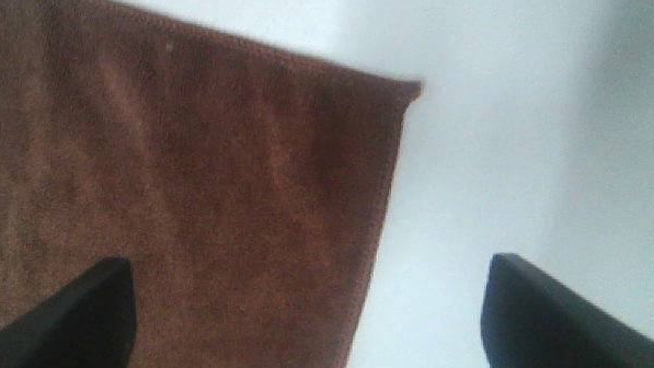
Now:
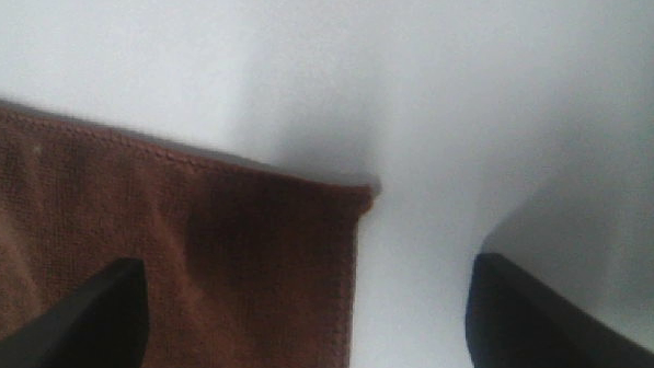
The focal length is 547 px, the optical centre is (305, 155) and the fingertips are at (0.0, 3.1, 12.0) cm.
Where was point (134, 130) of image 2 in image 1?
[248, 35]
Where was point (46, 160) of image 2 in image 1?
[176, 55]
